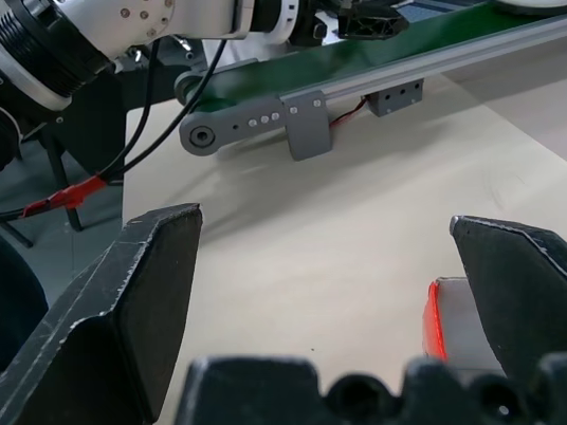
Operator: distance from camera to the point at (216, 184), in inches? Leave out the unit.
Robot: 15.3
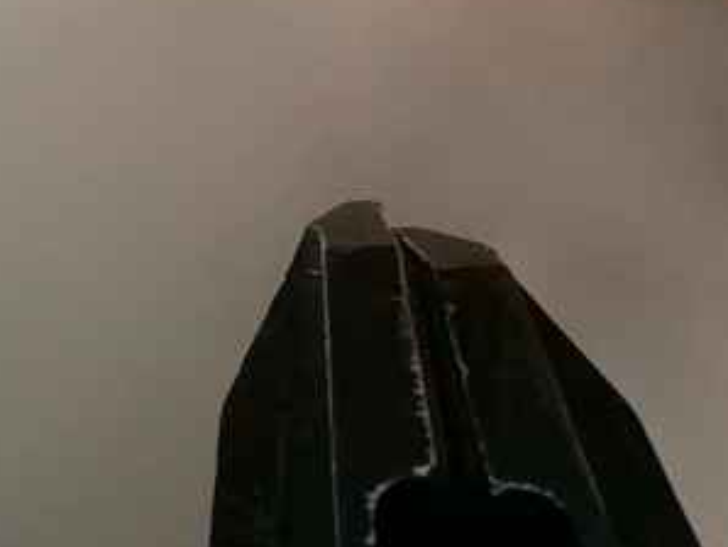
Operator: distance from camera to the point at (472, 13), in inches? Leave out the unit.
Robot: 5.5
